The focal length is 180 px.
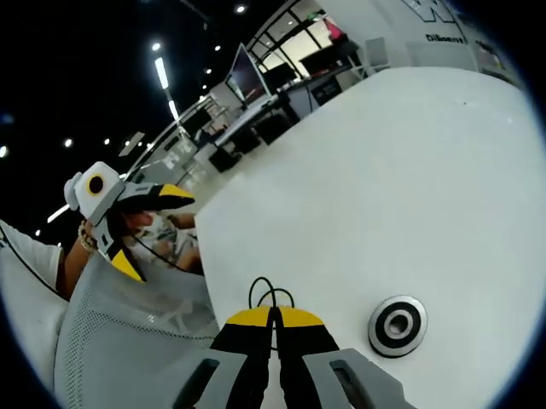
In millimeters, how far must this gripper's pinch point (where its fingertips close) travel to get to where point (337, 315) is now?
52

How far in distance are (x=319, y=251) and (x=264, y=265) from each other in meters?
0.071

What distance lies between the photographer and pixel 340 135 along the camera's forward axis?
318 millimetres

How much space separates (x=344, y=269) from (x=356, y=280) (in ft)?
0.056

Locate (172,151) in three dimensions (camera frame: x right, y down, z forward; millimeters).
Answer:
(-2319, -1461, 3428)

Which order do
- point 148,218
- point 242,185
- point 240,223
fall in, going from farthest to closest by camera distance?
1. point 242,185
2. point 240,223
3. point 148,218

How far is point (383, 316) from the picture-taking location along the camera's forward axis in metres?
0.089

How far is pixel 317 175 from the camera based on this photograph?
271 mm

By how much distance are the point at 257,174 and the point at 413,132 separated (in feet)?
1.115

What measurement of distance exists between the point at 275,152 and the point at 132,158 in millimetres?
4400

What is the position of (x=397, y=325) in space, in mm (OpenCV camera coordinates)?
(78, 71, 79)

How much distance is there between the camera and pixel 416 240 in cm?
12.3

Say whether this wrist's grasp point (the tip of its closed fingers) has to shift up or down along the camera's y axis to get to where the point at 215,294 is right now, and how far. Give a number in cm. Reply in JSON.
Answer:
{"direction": "down", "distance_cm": 4.8}

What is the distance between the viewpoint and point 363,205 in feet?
0.605

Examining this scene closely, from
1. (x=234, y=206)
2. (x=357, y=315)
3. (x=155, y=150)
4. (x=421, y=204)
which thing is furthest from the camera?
(x=155, y=150)

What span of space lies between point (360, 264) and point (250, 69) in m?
0.645

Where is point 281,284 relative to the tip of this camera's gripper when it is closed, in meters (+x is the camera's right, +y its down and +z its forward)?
(0.002, 0.010, 0.054)

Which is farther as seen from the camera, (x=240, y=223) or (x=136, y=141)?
(x=136, y=141)

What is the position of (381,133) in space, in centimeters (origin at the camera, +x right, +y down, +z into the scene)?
(18.4, -14.3, 24.9)

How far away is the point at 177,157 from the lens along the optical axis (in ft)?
11.565

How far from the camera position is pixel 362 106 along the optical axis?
36.7 centimetres

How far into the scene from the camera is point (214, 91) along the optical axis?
10.468 feet

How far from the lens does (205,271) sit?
275 millimetres

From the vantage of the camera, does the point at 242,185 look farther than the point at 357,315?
Yes

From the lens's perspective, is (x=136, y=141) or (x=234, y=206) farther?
(x=136, y=141)

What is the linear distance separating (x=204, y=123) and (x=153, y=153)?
1.920 m

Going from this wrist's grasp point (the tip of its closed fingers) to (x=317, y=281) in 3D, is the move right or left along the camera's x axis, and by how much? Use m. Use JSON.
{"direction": "right", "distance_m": 0.036}
